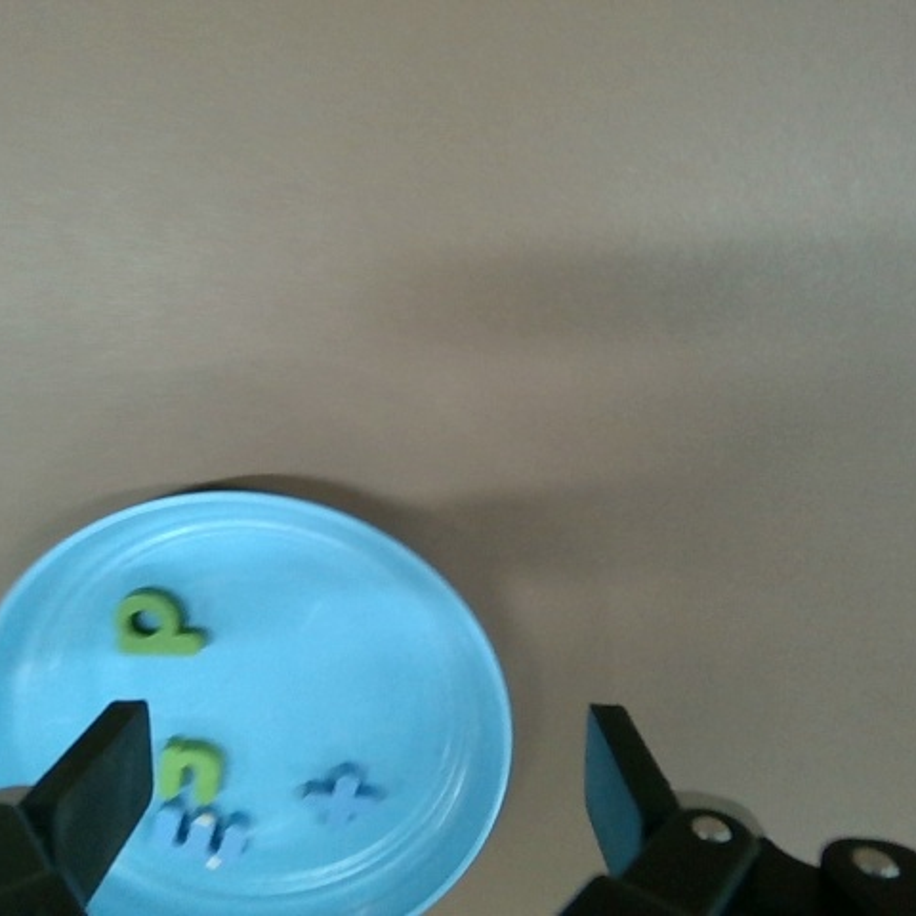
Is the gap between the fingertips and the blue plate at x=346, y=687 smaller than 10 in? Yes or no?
yes
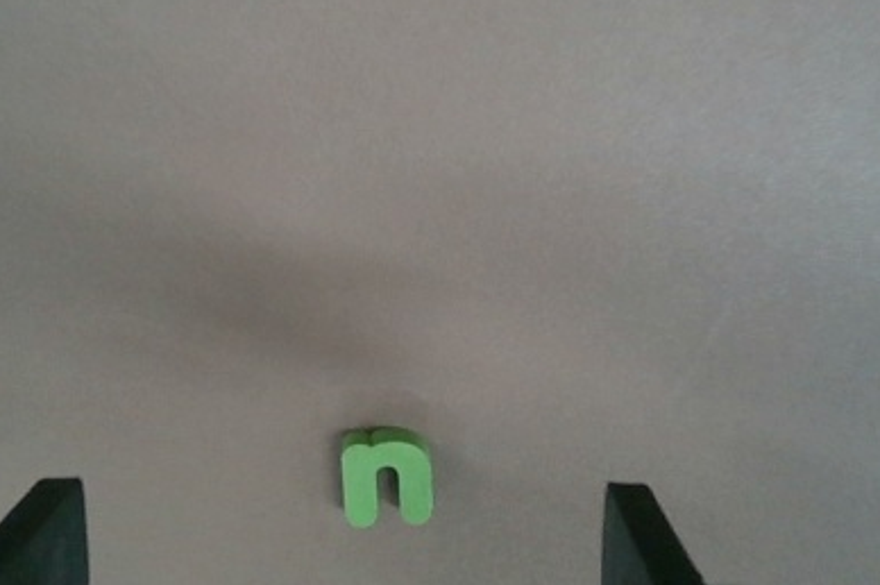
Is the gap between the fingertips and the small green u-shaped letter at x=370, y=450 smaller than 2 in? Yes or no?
no
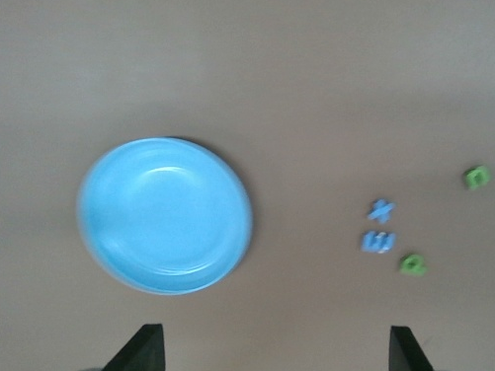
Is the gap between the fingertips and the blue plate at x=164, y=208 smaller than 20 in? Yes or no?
yes
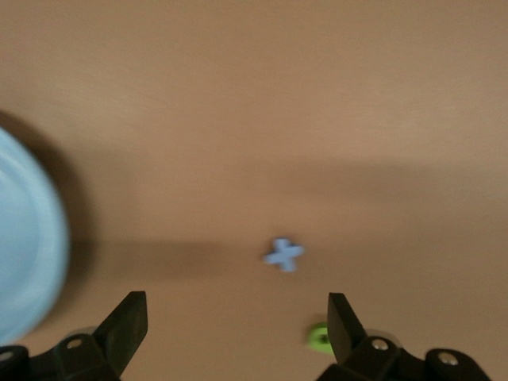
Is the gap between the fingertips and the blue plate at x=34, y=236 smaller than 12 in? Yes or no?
yes
